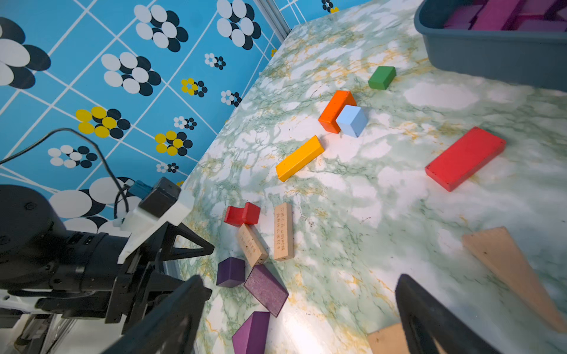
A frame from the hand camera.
In the image from the wrist camera, what shift lines the gripper up on the purple brick at pixel (262,285) (metres)? Answer in JSON. Use signs: + is left and up. -> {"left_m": 0.04, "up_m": -0.15}
Forward distance along the gripper's axis, fingertips to the tan block at pixel (282,211) (metres)? Answer in JSON. -> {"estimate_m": 0.18}
Are your fingers closer to the yellow bar at pixel (294,162) or the purple bar at pixel (528,26)? Answer in JSON. -> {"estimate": "yellow bar"}
How far left/right must the TCP travel to sit in line with the tan block at pixel (282,211) (metres)? Answer in JSON. Positive means left. -> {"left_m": 0.02}
How far ahead of the fingertips is the purple brick at pixel (262,285), measured along the gripper's pointing direction (metres)? Answer in JSON. -> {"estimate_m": 0.10}
